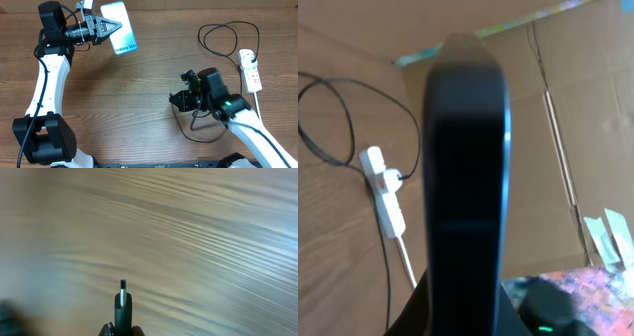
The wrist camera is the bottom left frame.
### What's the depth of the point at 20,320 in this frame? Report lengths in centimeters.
about 41.2 centimeters

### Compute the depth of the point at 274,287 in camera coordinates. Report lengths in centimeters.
about 19.5 centimeters

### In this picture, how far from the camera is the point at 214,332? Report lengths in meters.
about 0.219 meters

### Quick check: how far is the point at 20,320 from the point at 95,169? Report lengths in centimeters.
about 33.0 centimeters

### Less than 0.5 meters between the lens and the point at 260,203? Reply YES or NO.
YES

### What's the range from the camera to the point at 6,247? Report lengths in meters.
about 0.456 meters

